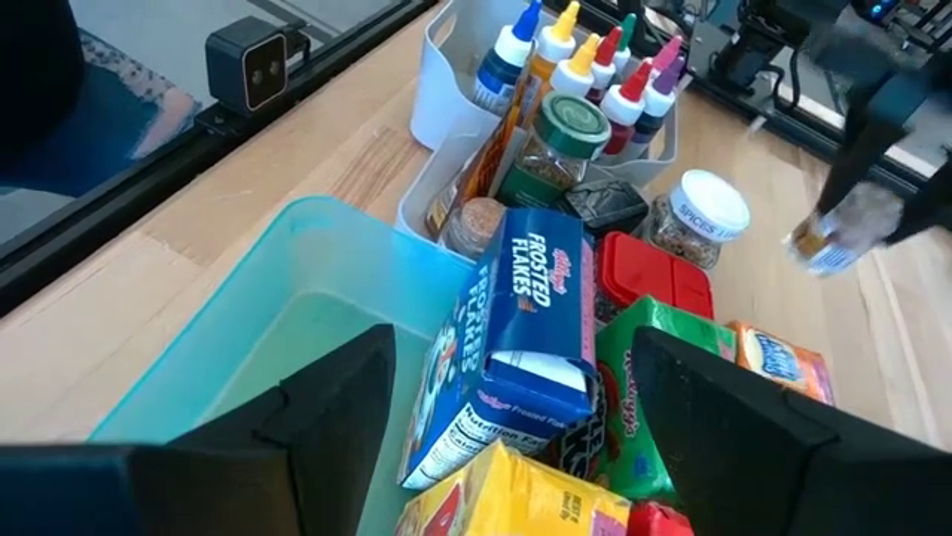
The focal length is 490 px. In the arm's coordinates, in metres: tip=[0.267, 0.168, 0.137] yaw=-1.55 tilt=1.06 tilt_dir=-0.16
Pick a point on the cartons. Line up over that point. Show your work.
Cartons: at (512, 322)
Where the gripper would land: (396, 503)
Gap right in the picture ~ 0.010 m
Gap up in the picture ~ 0.025 m
Picture right, in the arm's axes = (cos(yaw), sin(yaw)) = (cos(-1.55), sin(-1.55)) = (0.021, -1.000)
Picture up, in the arm's axes = (-sin(yaw), cos(yaw)) = (1.000, 0.021)
Move = gap right * picture right + gap up * picture up = 0.010 * (0.021, -1.000) + 0.025 * (1.000, 0.021) = (0.025, -0.009) m
Target = tip + move = (0.267, 0.168) + (0.025, -0.009) = (0.292, 0.159) m
Length of the move = sqrt(0.025**2 + (-0.009)**2) = 0.027 m
Lined up already (within 0.02 m)? 0.027 >= 0.02, so no
